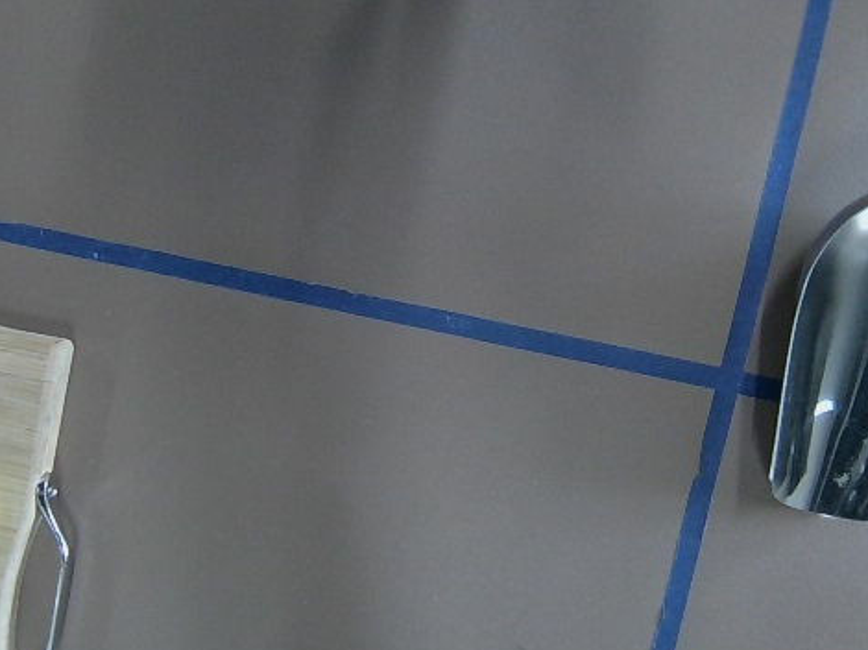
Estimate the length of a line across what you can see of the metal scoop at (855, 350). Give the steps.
Physical size ≈ 13.1 cm
Endpoints: (855, 209), (855, 517)
Size in pixels = 517 - 209 = 308 px
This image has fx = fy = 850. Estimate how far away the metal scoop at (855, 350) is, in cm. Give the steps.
Depth = focal length * physical size / size in pixels = 850 * 13.1 / 308 = 36.2 cm
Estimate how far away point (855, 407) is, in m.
0.352
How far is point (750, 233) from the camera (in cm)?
37.4
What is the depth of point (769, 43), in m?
0.369
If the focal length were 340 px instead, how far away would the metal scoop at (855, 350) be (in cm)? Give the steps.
Depth = focal length * physical size / size in pixels = 340 * 13.1 / 308 = 14.5 cm
